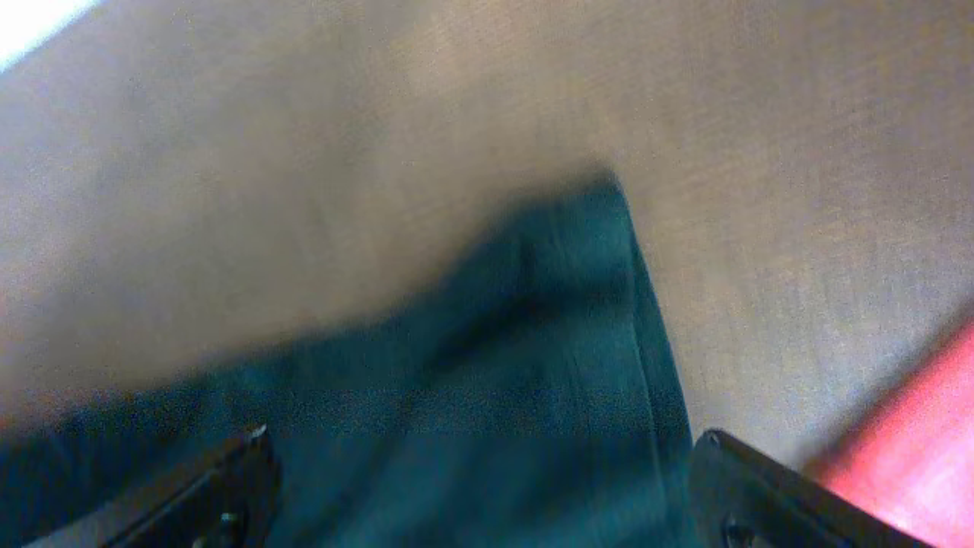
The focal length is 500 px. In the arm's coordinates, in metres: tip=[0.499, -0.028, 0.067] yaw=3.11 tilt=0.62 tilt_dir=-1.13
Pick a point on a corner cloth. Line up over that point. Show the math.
Corner cloth: pixel (518, 379)
Going straight down, the gripper lands at: (549, 403)
Gap right in the picture ~ -0.011 m
Gap up in the picture ~ 0.007 m
Picture right, in the arm's axes = (cos(yaw), sin(yaw)) = (cos(3.11), sin(3.11)) = (-1.000, 0.032)
Picture up, in the arm's axes = (-sin(yaw), cos(yaw)) = (-0.032, -1.000)
Move = gap right * picture right + gap up * picture up = -0.011 * (-1.000, 0.032) + 0.007 * (-0.032, -1.000) = (0.011, -0.007) m
Goal = tip + move = (0.499, -0.028) + (0.011, -0.007) = (0.510, -0.035) m
Distance to move = sqrt(0.011**2 + (-0.007)**2) = 0.013 m
Already lined up (within 0.02 m)? 0.013 < 0.02, so yes
